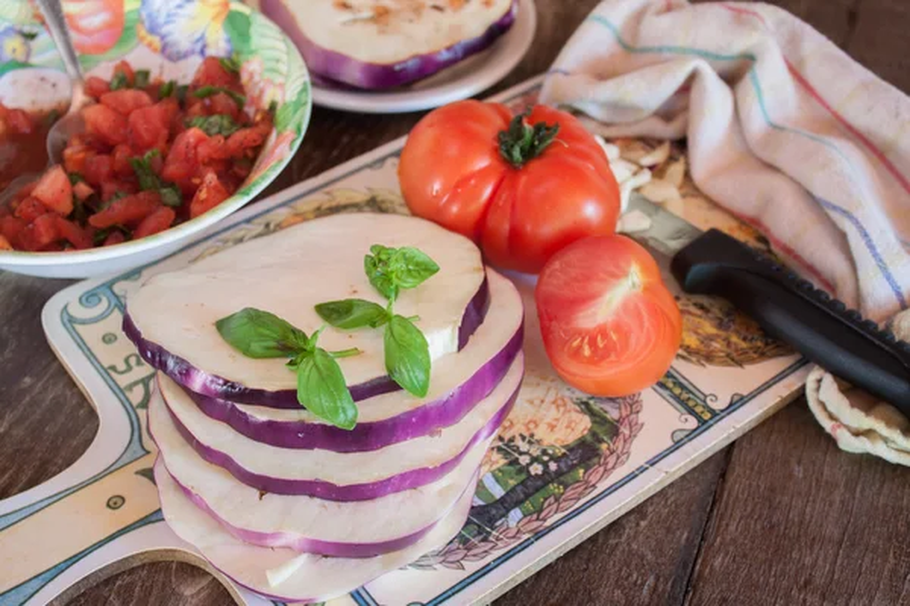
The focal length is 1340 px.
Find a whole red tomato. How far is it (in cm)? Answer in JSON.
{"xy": [510, 181], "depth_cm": 52.9}
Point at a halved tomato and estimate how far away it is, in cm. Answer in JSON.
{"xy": [607, 317], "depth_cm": 49.0}
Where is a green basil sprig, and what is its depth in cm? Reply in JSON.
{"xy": [396, 326], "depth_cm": 45.0}
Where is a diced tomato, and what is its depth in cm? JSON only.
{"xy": [126, 211], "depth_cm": 53.7}
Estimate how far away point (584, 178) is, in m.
0.526
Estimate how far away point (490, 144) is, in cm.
53.6
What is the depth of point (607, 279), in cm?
49.1
